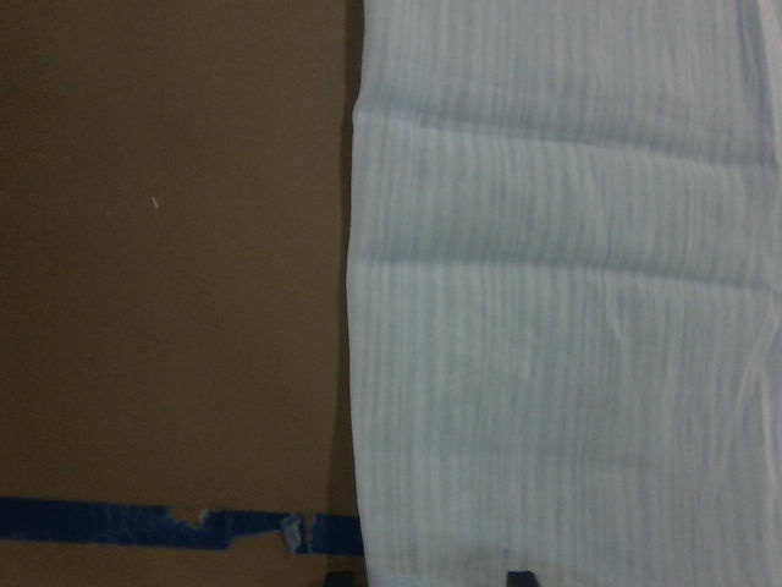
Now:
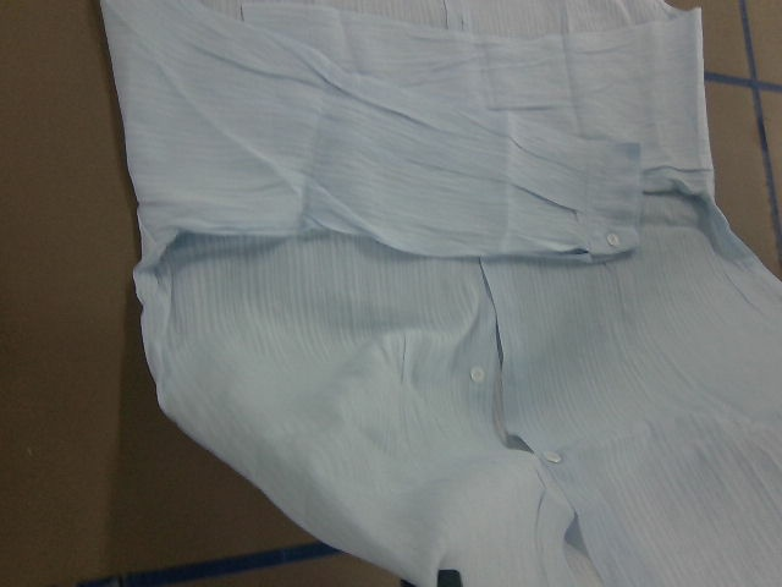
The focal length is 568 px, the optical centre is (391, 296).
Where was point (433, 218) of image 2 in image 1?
out of view
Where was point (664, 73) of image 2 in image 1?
out of view
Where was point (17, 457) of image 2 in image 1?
[121, 221]
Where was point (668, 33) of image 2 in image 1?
out of view
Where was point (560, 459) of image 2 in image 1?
out of view
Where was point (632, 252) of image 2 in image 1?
out of view
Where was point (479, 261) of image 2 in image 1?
out of view
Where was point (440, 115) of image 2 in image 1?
out of view
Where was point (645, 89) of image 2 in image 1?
out of view
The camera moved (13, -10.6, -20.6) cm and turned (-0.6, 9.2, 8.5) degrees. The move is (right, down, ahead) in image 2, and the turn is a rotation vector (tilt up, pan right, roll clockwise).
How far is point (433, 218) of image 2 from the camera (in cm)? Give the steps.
Same point in image 1: out of view, so can't triangulate
Depth by eye ≈ 46.1 cm
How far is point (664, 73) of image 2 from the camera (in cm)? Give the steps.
Same point in image 1: out of view, so can't triangulate
Depth by eye ≈ 56.9 cm
